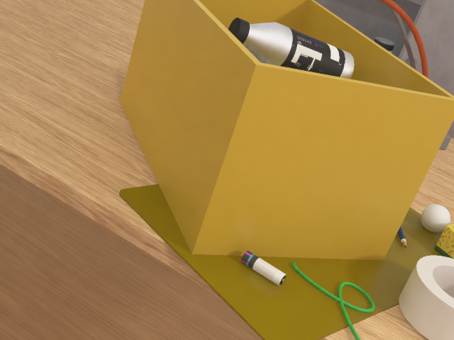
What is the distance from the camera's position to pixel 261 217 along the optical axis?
0.699 meters

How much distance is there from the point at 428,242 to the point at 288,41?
34.5cm

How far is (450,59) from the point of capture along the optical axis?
6.758 ft

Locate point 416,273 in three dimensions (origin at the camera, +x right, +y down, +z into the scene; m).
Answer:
(0.207, 0.113, 0.709)

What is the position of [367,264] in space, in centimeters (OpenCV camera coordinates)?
(17.0, 11.5, 78.5)

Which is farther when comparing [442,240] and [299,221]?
[442,240]

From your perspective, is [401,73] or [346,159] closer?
[346,159]

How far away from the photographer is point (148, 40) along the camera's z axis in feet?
2.924

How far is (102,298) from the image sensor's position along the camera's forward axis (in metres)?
1.703

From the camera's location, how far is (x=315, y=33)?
977 mm

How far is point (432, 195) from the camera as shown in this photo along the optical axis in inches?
41.36

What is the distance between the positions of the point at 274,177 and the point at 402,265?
0.244 metres

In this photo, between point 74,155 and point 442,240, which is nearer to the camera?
point 74,155

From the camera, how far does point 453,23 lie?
1990 mm

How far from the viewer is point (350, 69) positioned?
82.6cm

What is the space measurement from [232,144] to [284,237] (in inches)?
5.85

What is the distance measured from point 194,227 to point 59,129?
27.5cm
